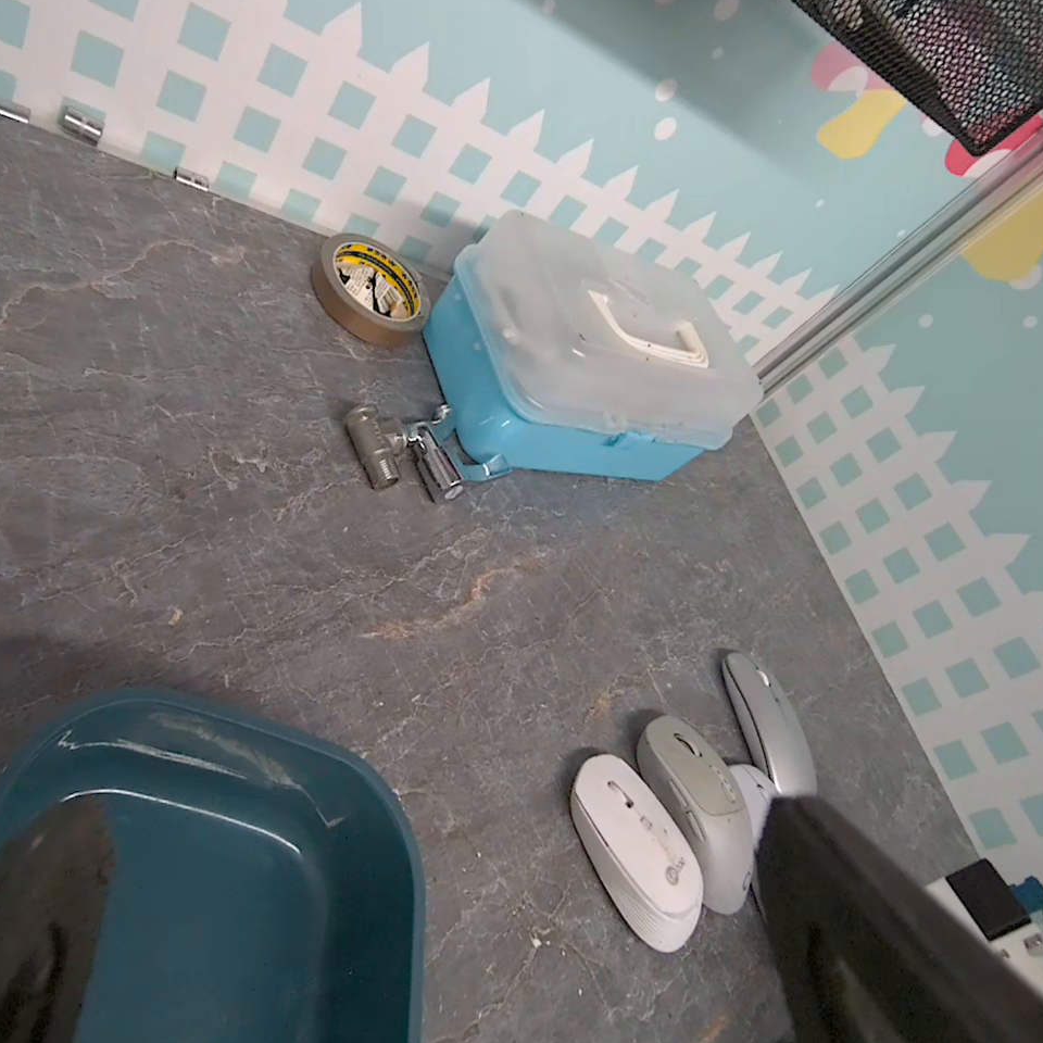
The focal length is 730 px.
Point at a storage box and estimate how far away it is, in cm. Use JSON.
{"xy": [589, 365], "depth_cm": 49.9}
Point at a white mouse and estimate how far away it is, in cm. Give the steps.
Location: (632, 841)
Edges: (598, 873), (677, 829)
Apparent size = sqrt((677 - 598)^2 + (873 - 829)^2) = 90 px
Real size ≈ 5.4 cm
Depth = focal length * real size / apparent size = 730 * 5.4 / 90 = 43.8 cm
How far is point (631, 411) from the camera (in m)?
0.56
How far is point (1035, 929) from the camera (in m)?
0.38
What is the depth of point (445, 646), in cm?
45.1
